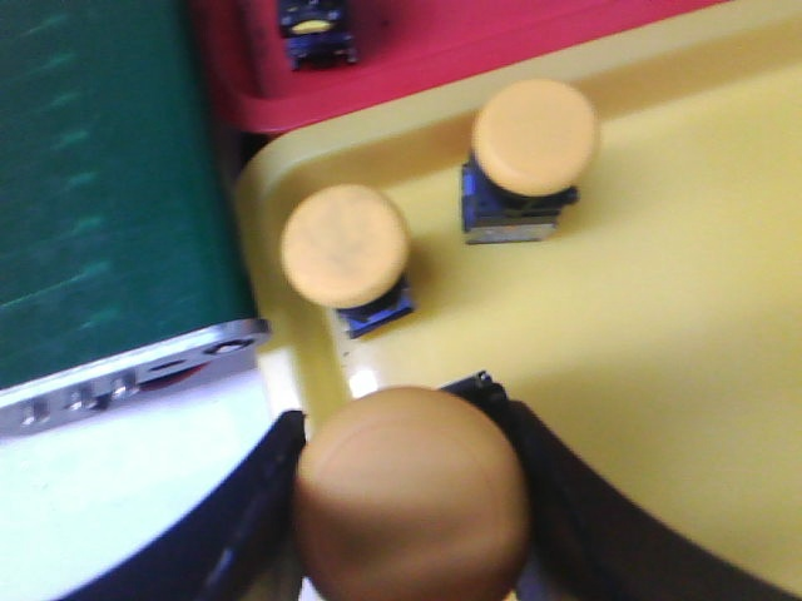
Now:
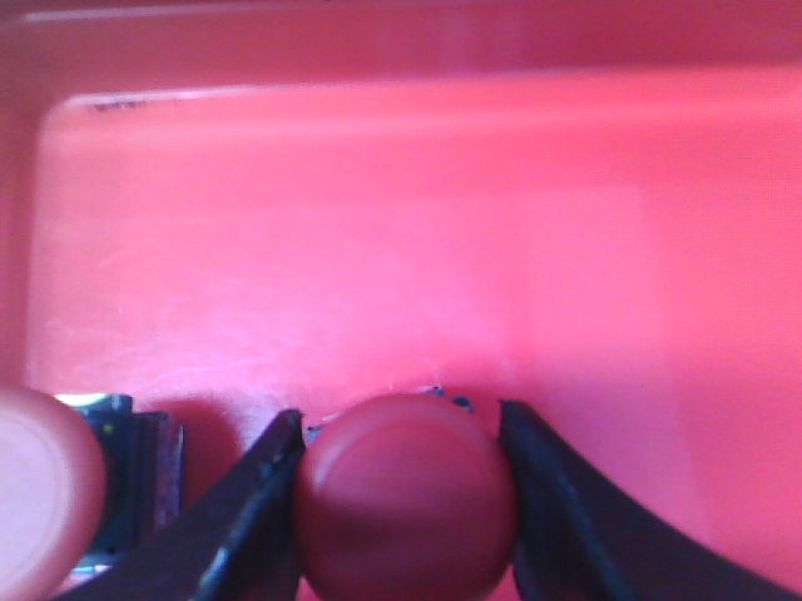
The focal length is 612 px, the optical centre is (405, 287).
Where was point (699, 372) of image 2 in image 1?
out of view
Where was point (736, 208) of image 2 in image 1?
out of view
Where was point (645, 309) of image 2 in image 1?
out of view
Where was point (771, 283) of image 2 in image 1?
out of view
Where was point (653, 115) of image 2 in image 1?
out of view
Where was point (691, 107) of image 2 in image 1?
out of view
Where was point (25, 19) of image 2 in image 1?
out of view
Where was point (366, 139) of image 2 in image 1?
out of view
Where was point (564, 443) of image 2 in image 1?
on the gripper
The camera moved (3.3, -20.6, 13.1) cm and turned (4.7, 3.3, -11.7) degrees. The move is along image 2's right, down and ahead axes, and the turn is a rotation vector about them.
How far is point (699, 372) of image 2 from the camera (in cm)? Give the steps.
Match in image 1: out of view, so can't triangulate
Depth by eye: about 20.1 cm
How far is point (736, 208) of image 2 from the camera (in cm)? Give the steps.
Match in image 1: out of view, so can't triangulate
Depth by eye: about 21.8 cm
